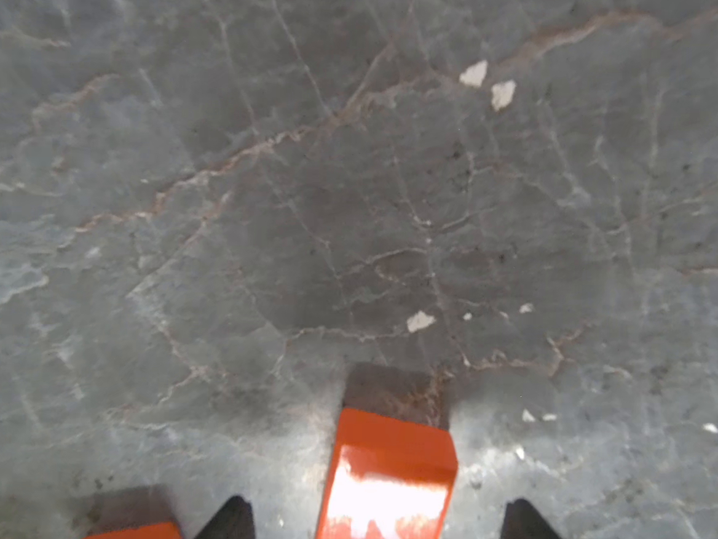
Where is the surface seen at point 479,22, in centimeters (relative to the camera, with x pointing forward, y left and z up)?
(8.6, -2.6, 4.8)

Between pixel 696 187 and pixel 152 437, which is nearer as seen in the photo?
pixel 696 187

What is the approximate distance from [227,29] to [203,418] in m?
0.087

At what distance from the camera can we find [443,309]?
0.099 m

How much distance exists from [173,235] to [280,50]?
0.046 meters

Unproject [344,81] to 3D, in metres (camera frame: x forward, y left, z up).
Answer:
(0.091, 0.003, 0.038)

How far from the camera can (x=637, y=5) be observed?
0.273ft

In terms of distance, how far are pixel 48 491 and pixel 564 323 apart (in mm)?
145

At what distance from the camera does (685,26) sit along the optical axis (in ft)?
0.273

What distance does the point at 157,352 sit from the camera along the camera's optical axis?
107 mm

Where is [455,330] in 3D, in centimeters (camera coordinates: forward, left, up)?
(10.0, -2.4, -1.4)

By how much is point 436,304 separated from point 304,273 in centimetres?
3.3

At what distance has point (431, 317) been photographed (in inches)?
3.94

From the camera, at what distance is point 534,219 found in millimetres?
93

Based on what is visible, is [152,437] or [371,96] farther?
[152,437]

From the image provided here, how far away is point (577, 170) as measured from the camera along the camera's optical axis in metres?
0.091

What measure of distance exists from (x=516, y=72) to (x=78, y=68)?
94 millimetres

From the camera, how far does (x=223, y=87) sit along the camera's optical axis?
0.305 feet

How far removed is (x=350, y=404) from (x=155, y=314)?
5.3 cm

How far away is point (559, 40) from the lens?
0.281ft
